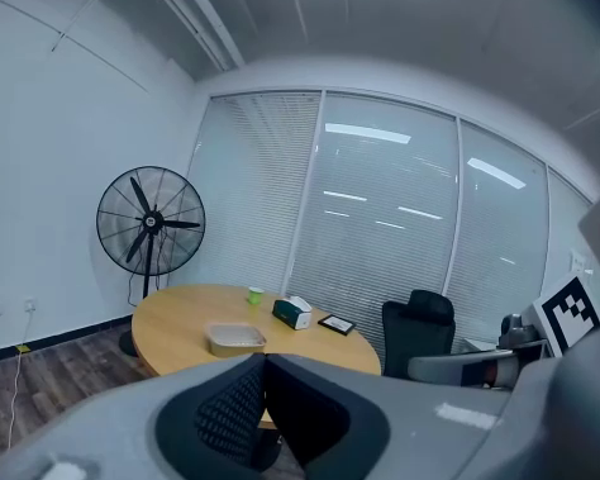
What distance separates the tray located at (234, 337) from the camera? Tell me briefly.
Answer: 19.3 inches, roughly.
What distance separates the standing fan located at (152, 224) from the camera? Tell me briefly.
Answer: 40.0 inches, roughly.
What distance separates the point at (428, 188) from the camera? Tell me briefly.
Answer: 49.1 inches, roughly.
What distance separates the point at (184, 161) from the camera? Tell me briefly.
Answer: 58.2 inches, roughly.
